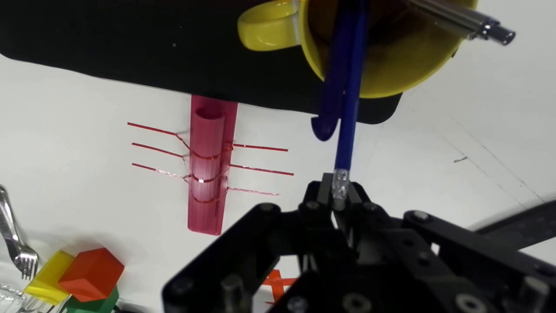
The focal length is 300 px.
Operator: Ignore everything else; how wide is the pink tube at (207, 169)?
Robot: Approx. 4.3 centimetres.
Operator: The pink tube at (207, 169) to the red cube at (93, 271), how far?
Robot: Approx. 25.1 centimetres.
Operator: Could you estimate how far the red cube at (93, 271) is from the camera?
Robot: Approx. 40.2 centimetres.
Operator: Is the pink tube at (207, 169) or is the fork at (24, 256) the farther one from the camera?
Robot: The fork.
